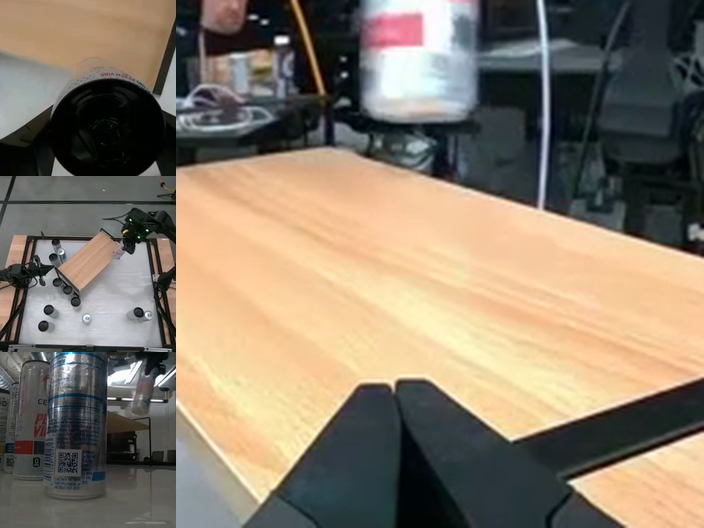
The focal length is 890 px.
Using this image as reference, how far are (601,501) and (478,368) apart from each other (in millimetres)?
65

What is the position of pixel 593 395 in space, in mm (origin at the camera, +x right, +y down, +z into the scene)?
(35, 31, 217)

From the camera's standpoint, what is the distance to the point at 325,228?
361mm

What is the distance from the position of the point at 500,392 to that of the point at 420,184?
228mm

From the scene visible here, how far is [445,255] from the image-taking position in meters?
0.323

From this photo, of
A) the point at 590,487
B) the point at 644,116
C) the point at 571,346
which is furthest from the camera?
the point at 644,116

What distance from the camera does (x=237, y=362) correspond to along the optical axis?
0.769 feet

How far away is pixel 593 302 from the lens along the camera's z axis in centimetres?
27.9

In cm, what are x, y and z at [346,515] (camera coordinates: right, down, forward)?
(-0.8, 2.0, 7.0)

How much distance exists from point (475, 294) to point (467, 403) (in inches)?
2.95

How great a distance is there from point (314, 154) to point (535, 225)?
19.2cm

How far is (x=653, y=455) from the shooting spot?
0.623 ft

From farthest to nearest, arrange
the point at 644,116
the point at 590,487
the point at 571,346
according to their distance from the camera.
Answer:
the point at 644,116 > the point at 571,346 > the point at 590,487

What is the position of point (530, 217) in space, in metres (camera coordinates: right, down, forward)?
(0.035, -0.019, 0.371)

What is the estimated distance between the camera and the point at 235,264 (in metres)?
0.317

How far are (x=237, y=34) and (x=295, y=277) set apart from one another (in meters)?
2.813

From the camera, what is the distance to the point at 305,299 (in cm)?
28.2

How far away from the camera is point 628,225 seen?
0.770m

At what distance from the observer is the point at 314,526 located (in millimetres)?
67

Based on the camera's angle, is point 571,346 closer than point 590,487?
No

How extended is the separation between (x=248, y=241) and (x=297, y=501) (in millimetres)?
282
